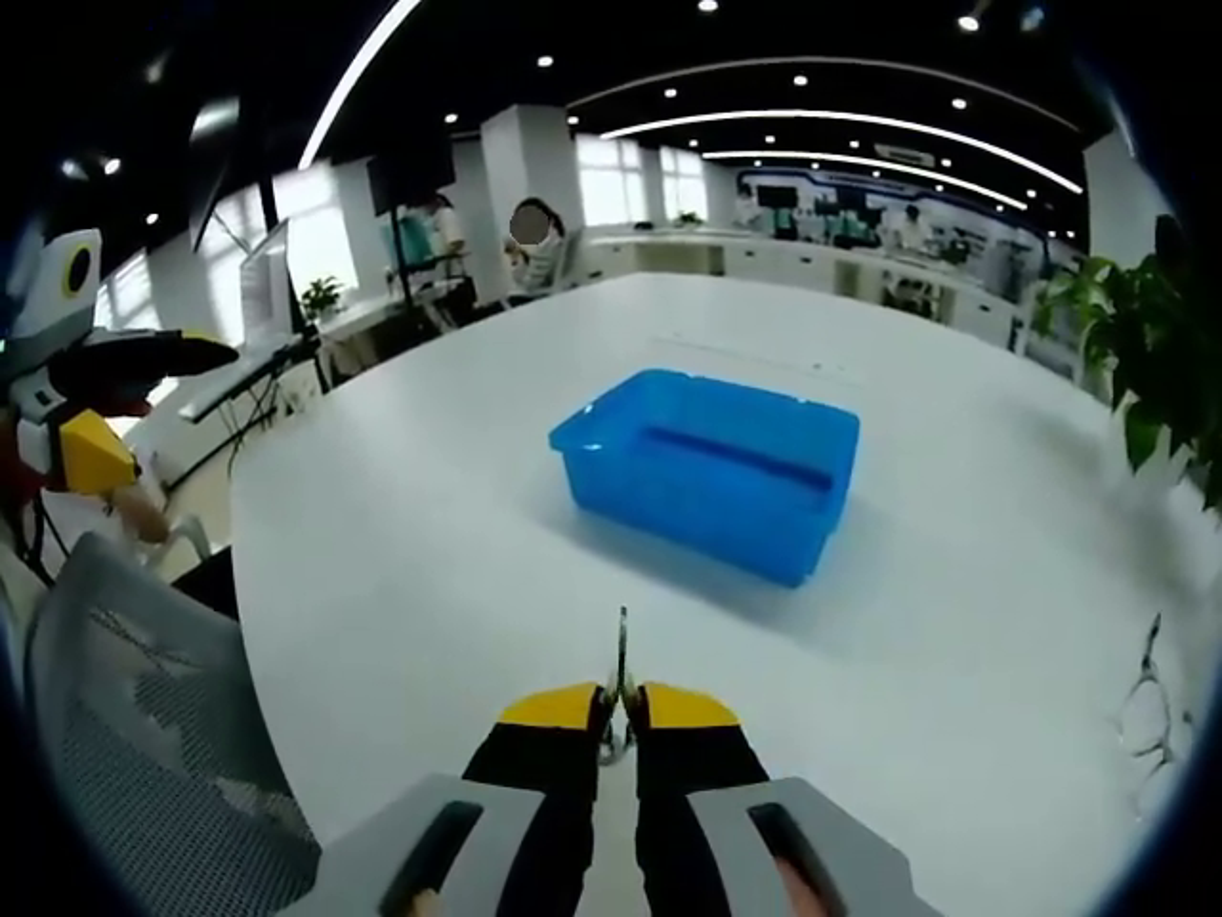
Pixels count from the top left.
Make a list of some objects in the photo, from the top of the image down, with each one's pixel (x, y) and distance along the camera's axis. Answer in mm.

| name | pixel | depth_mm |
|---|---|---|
| computer monitor | [776, 197] | 3916 |
| computer monitor | [850, 197] | 3399 |
| green potted plant | [321, 297] | 2086 |
| blue plastic bin | [749, 478] | 259 |

